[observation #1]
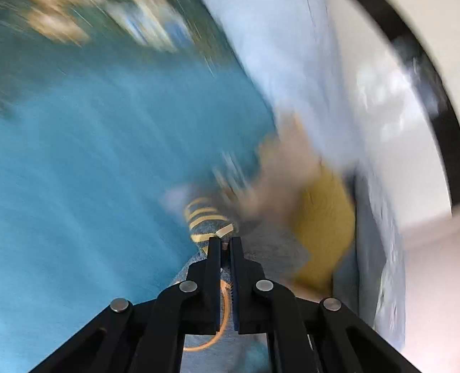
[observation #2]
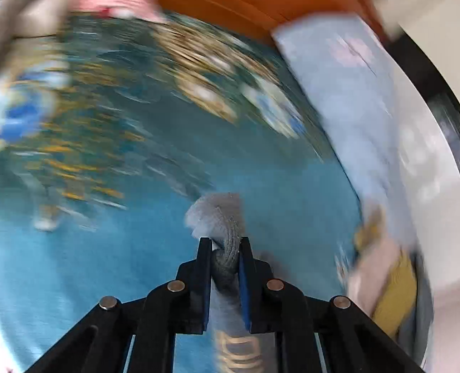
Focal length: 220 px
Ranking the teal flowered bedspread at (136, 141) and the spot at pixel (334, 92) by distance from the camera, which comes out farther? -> spot at pixel (334, 92)
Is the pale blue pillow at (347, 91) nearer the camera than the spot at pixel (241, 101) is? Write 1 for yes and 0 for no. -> 0
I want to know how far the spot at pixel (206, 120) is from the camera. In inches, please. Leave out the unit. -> 13.0
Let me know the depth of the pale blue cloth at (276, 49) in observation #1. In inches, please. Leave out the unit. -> 18.6
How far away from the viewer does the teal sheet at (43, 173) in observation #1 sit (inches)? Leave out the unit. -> 6.4
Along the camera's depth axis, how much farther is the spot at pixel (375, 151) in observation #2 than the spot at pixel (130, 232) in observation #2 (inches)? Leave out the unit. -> 15.4
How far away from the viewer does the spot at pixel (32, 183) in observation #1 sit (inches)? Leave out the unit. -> 5.9
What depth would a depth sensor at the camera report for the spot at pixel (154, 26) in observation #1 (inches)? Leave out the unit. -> 13.8
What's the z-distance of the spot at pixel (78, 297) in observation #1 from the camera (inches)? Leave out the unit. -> 5.9
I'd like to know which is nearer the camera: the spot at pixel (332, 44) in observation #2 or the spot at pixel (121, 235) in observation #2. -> spot at pixel (121, 235) in observation #2
